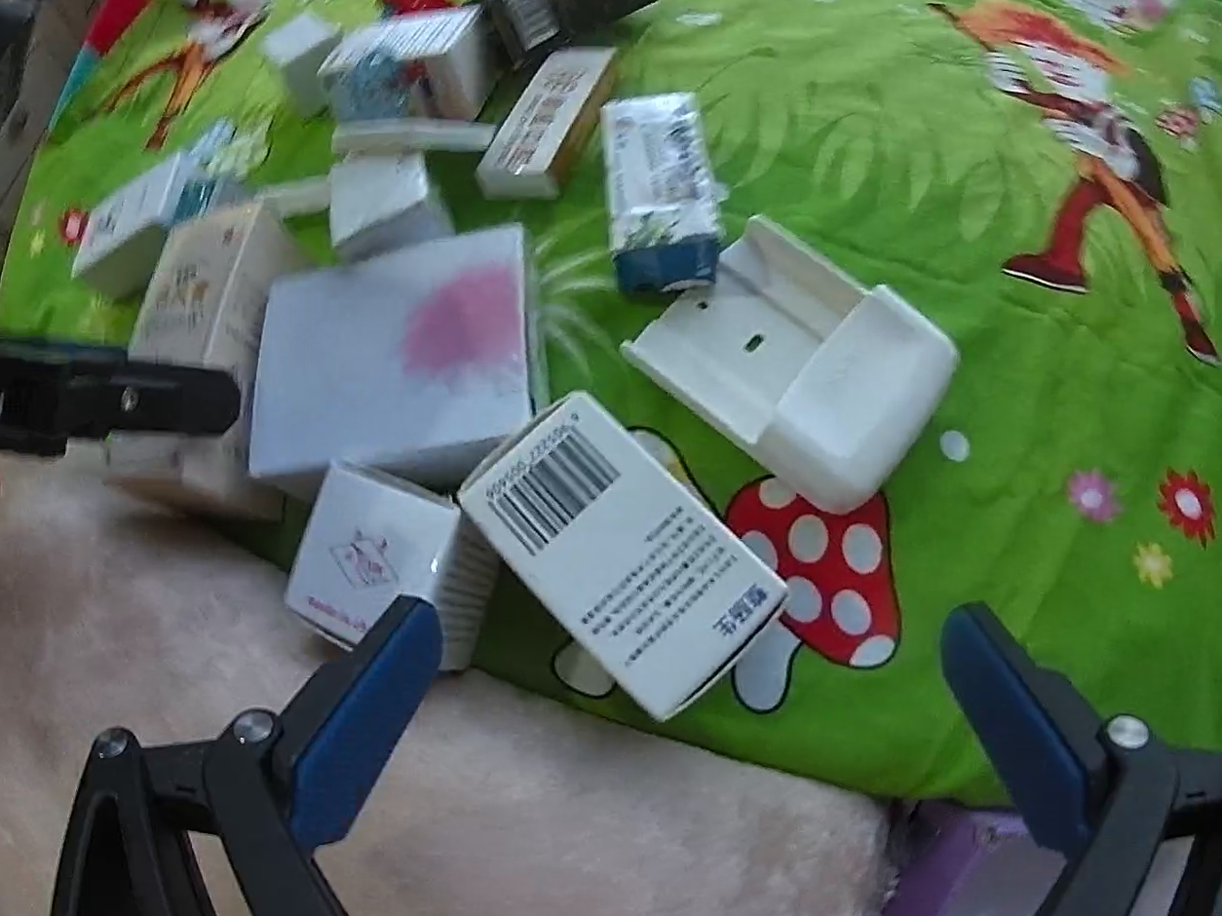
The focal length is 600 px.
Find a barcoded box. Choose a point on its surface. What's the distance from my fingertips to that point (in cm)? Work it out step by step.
Where the fingertips would meet: pixel (696, 593), depth ≈ 12.9 cm
Barcoded box: pixel (653, 587), depth ≈ 12.3 cm
Ahead = object depth − fingertip depth = 12.3 − 12.9 = -0.6 cm
Right of the fingertips ≈ -0.9 cm
Down from the fingertips ≈ -0.3 cm
Straight-line distance = √(ahead² + right² + down²) = √((-0.6)² + (-0.9)² + (-0.3)²) = 1.1 cm
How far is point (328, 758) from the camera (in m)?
0.065
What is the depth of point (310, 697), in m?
0.071
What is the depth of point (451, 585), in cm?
12.7
